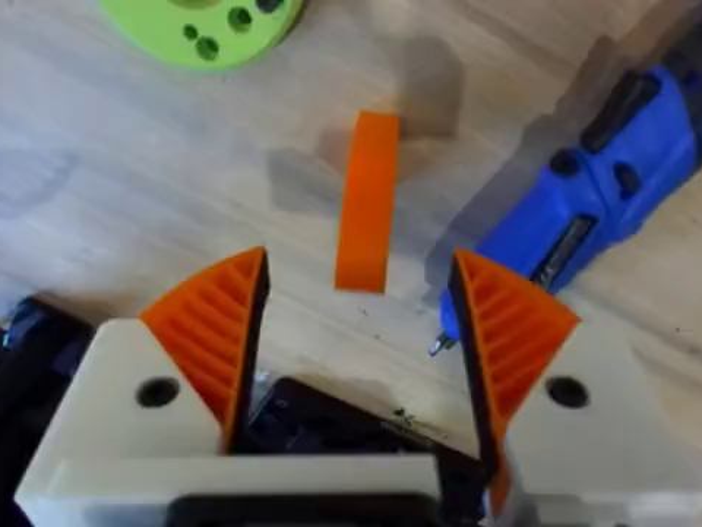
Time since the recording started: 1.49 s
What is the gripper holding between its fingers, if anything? The gripper isn't holding anything; its fingers are open.
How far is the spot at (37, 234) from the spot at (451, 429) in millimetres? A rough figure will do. 302 mm
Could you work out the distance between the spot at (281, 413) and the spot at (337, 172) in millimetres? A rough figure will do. 182 mm
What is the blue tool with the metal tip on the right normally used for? Driving screws
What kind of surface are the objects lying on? A light wooden surface
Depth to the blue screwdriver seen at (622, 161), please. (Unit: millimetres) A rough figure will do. 229 mm
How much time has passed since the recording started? 1.49 seconds have passed since the recording started.
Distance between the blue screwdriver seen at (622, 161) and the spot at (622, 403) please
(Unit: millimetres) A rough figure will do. 150 mm
